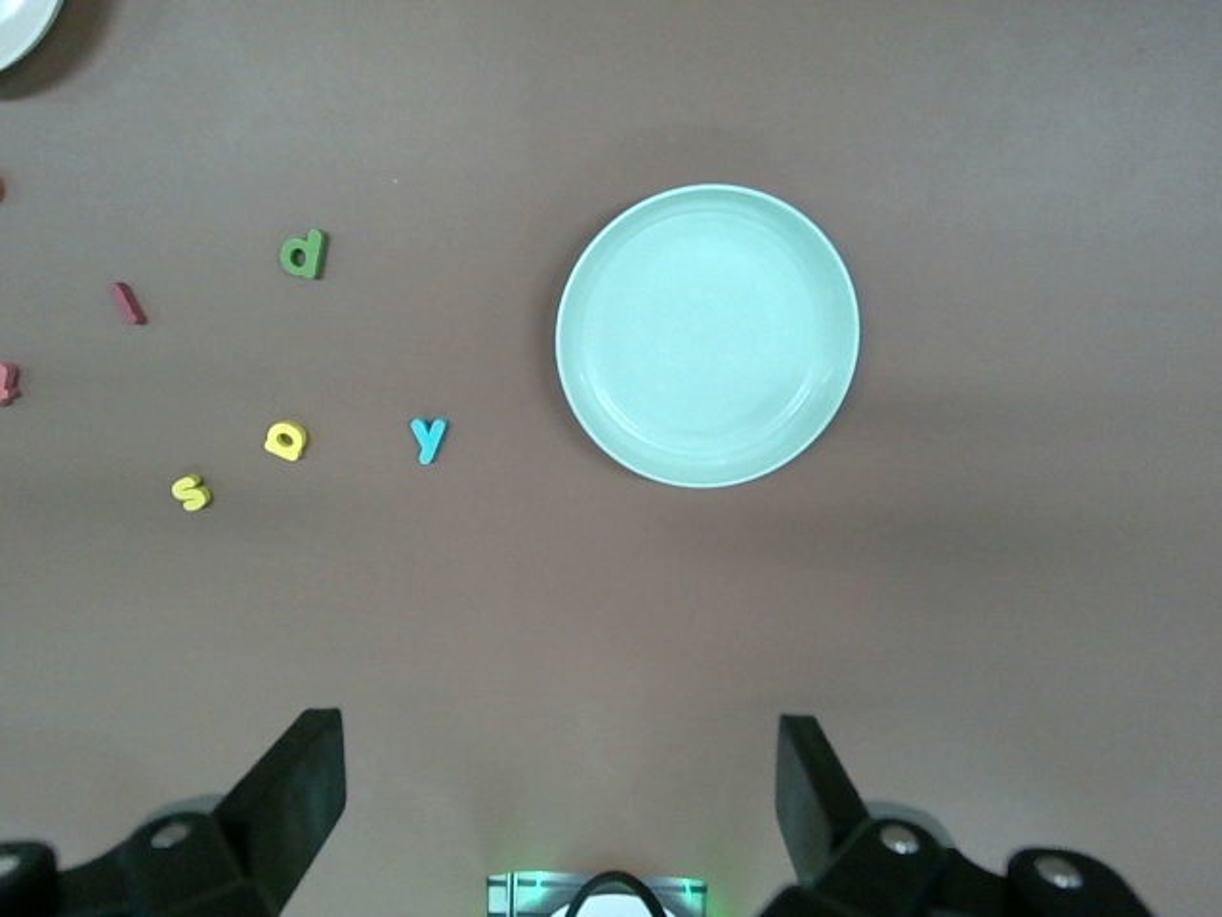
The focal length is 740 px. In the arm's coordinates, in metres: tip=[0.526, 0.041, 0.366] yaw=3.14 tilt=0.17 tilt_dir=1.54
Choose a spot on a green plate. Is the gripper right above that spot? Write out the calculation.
Green plate: pixel (707, 335)
Where the gripper would land: (596, 398)
Error right in the image ≈ 0.076 m
Error up in the image ≈ 0.041 m
Image right, in the arm's axes = (cos(yaw), sin(yaw)) = (cos(3.14), sin(3.14)) = (-1.000, 0.002)
Image up, in the arm's axes = (-sin(yaw), cos(yaw)) = (-0.002, -1.000)
Move = error right · image right + error up · image up = 0.076 · (-1.000, 0.002) + 0.041 · (-0.002, -1.000) = (-0.076, -0.041) m
New position = tip + move = (0.526, 0.041) + (-0.076, -0.041) = (0.450, 0.000) m
Length of the move = √((-0.076)² + (-0.041)²) = 0.086 m
Lined up (within 0.02 m)? 0.086 ≥ 0.02, so no
